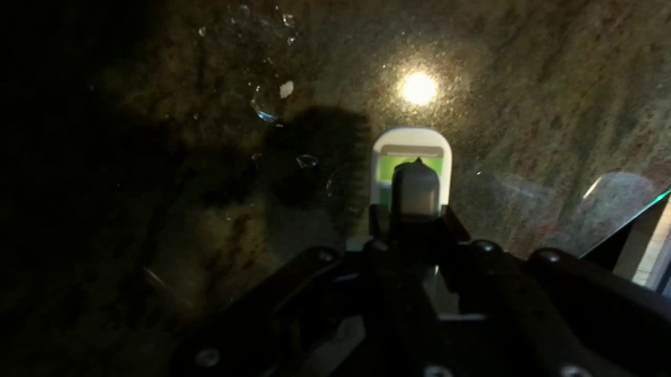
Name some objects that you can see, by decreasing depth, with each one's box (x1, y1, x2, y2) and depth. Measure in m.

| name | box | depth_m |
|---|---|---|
| clear plastic piece | [452, 171, 667, 257] | 0.296 |
| clear plastic piece | [296, 154, 319, 169] | 0.248 |
| clear plastic piece | [250, 86, 279, 123] | 0.232 |
| small white crumb | [279, 81, 294, 99] | 0.231 |

